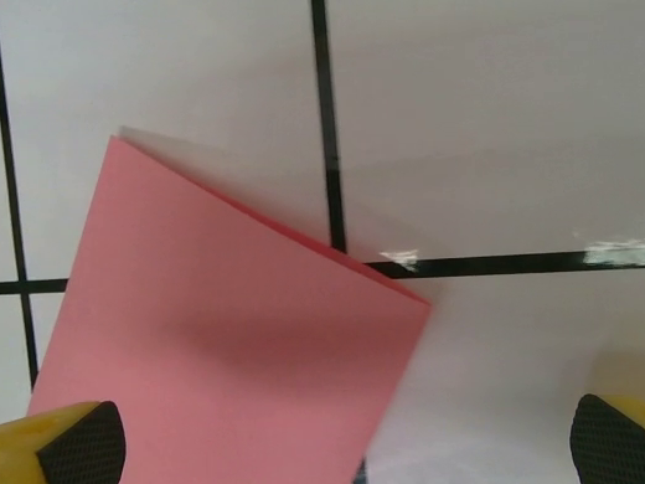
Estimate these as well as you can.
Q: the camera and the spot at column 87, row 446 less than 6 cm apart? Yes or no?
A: No
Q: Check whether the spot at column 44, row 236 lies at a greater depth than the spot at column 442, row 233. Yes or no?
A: Yes
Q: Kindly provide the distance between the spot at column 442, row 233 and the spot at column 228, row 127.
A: 5.7 cm
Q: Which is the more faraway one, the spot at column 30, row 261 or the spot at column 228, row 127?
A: The spot at column 30, row 261
